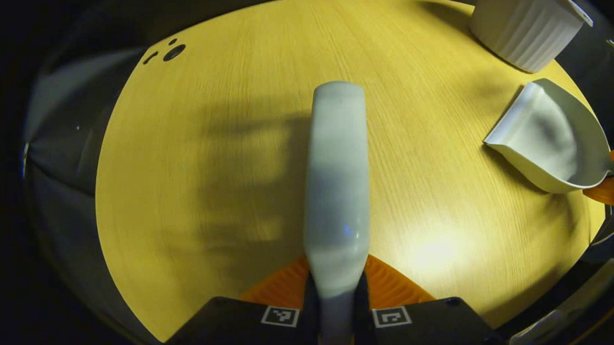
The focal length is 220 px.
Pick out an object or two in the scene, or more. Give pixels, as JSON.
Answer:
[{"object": "dustpan", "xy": [548, 140]}]

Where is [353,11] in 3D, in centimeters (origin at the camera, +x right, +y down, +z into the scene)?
(7.9, -36.0, 29.3)

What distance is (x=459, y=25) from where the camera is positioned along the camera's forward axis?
0.261 m

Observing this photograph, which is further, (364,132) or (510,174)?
(510,174)

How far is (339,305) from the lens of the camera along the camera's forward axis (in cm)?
9.5

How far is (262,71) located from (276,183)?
185mm

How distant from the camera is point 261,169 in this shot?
216 millimetres

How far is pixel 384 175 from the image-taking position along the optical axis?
201 millimetres

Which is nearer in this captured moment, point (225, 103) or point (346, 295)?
point (346, 295)

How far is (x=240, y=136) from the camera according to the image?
232 mm

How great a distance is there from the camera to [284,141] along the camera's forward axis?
0.222 m

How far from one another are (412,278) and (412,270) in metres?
0.010

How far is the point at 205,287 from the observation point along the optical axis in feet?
0.611

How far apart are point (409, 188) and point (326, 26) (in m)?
0.331

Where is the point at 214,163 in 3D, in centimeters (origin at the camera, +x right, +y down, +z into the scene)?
(-10.6, -1.0, 22.6)

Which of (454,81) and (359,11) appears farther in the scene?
(359,11)

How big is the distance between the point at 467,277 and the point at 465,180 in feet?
0.421

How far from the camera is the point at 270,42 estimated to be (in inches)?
11.05
